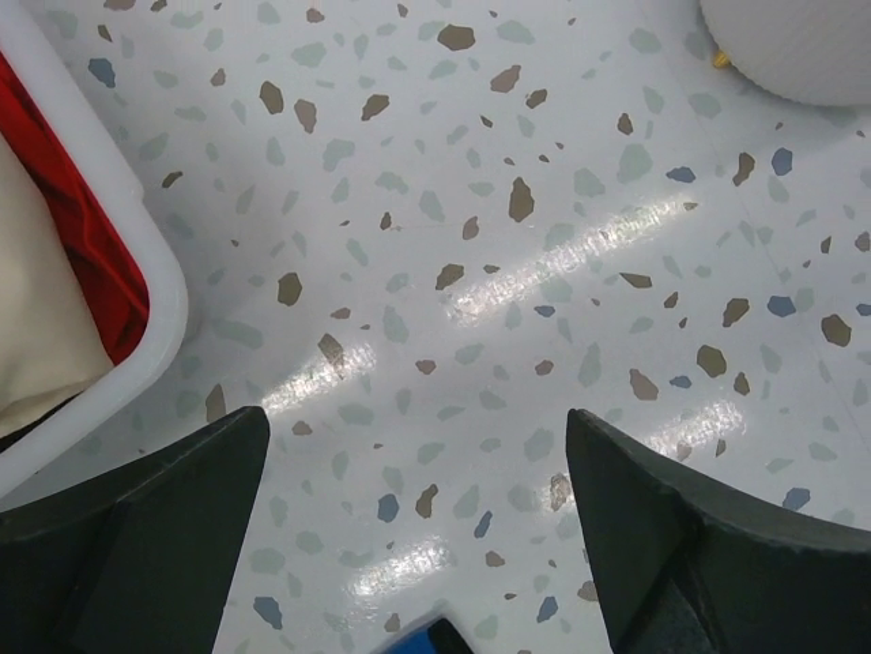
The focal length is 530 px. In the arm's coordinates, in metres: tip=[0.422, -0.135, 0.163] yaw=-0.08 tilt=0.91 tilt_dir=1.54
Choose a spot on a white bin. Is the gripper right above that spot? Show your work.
White bin: pixel (25, 48)
Where the gripper would land: (443, 391)
Gap right in the picture ≈ -0.155 m
Gap up in the picture ≈ 0.137 m
Picture right, in the arm's axes = (cos(yaw), sin(yaw)) = (cos(-0.08), sin(-0.08)) = (0.997, -0.080)
Picture up, in the arm's axes = (-sin(yaw), cos(yaw)) = (0.080, 0.997)
Move = gap right × picture right + gap up × picture up = -0.155 × (0.997, -0.080) + 0.137 × (0.080, 0.997) = (-0.144, 0.149) m
Goal = tip + move = (0.422, -0.135) + (-0.144, 0.149) = (0.278, 0.014) m
Length of the move = √((-0.144)² + 0.149²) = 0.207 m
Lined up (within 0.02 m)? 0.207 ≥ 0.02, so no
